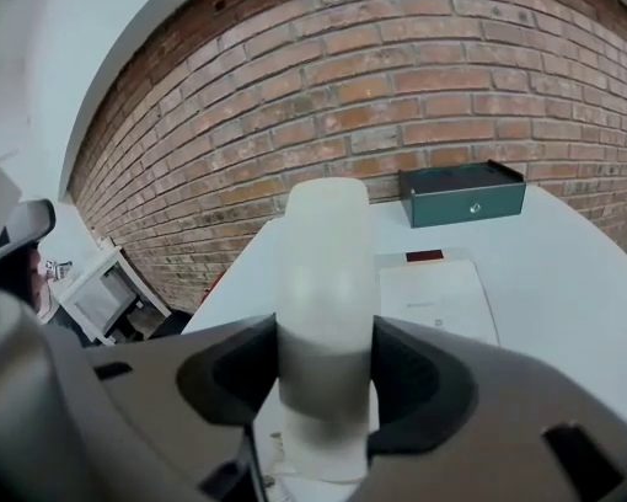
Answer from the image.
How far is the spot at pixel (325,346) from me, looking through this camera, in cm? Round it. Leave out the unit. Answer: 8
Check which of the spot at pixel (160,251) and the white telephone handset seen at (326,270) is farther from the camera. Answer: spot at pixel (160,251)
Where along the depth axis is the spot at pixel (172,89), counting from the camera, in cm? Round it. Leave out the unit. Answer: 36
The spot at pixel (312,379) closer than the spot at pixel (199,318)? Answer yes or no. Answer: yes
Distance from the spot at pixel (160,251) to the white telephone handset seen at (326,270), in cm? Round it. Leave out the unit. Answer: 120
